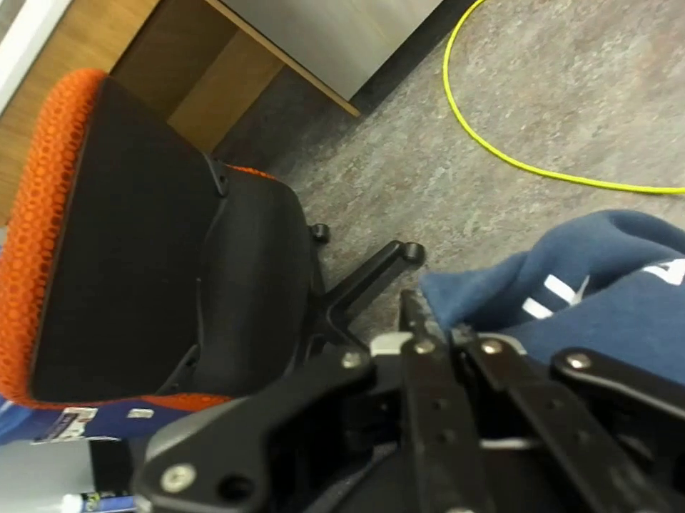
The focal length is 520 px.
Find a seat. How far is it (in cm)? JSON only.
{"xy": [163, 303], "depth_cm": 76.8}
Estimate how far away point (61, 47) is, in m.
1.094
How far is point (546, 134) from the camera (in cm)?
115.1
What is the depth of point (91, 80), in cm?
70.8
